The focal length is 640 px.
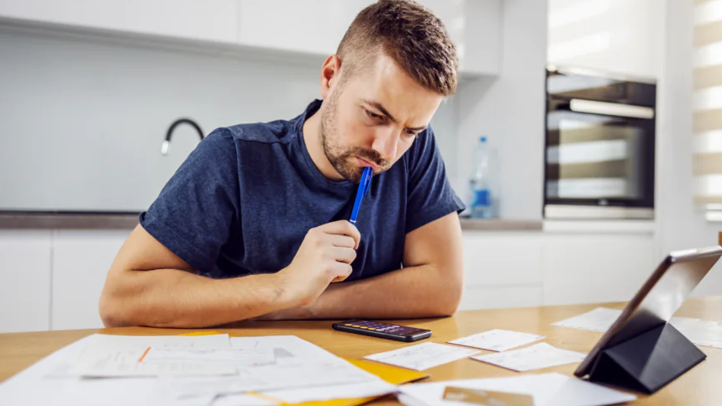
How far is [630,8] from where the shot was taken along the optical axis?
298 cm

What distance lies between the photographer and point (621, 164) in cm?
295

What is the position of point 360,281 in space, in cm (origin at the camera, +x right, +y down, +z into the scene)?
(0, 14, 117)

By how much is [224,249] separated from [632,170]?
2257 millimetres

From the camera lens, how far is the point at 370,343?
90 centimetres

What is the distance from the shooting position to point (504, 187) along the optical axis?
302 cm

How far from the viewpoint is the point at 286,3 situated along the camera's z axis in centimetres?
253

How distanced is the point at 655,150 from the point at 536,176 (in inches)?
24.3

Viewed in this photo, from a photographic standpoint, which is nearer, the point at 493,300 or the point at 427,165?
the point at 427,165

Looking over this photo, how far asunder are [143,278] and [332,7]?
1844 millimetres

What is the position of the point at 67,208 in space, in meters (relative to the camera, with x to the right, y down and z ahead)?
(-1.14, 0.02, 2.47)

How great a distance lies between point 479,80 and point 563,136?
57 cm

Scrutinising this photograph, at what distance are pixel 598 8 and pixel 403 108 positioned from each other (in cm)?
221

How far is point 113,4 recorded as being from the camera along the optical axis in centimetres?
225

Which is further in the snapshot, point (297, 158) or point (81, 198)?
point (81, 198)

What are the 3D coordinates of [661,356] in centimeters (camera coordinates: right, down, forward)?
(35, 18, 75)

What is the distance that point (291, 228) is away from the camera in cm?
127

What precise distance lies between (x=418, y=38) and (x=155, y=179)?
1812 millimetres

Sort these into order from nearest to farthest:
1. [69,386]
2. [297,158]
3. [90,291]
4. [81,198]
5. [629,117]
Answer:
1. [69,386]
2. [297,158]
3. [90,291]
4. [81,198]
5. [629,117]

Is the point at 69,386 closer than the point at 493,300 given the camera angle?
Yes

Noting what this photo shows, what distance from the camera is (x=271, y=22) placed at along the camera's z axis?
98.8 inches

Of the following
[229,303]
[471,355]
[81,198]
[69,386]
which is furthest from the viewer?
[81,198]

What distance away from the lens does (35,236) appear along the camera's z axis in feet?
6.33
